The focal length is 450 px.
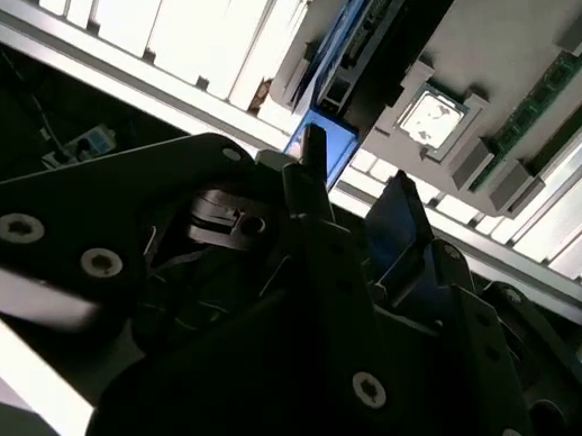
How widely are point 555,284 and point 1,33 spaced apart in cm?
47.8

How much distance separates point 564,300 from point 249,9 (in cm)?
36.7

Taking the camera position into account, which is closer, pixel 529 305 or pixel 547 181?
pixel 529 305

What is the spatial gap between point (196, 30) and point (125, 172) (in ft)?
0.782

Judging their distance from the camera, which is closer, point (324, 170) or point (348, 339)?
point (348, 339)

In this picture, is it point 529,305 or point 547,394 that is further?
point 529,305

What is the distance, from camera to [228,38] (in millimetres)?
296

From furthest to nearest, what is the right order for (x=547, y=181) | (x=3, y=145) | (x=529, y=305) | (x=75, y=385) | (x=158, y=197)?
1. (x=3, y=145)
2. (x=547, y=181)
3. (x=529, y=305)
4. (x=158, y=197)
5. (x=75, y=385)

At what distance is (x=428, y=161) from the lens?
31.0 centimetres

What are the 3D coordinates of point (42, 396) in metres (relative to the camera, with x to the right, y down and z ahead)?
(-0.036, 0.026, 0.067)

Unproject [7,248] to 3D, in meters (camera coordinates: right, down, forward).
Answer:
(-0.040, 0.004, 0.065)

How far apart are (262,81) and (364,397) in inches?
11.00

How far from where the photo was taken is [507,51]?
0.906 ft

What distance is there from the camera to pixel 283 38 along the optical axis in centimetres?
29.4

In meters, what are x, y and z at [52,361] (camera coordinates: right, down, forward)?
(-0.034, 0.020, 0.065)

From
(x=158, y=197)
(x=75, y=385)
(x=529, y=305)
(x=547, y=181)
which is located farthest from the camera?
(x=547, y=181)

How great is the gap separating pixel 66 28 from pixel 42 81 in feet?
3.446

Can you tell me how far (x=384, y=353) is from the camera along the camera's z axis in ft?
0.238

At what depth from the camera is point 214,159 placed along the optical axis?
0.105 meters

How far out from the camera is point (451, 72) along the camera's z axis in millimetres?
285

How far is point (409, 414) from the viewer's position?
7.2 centimetres

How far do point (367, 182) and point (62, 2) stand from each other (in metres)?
0.244

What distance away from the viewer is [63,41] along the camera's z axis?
0.308m
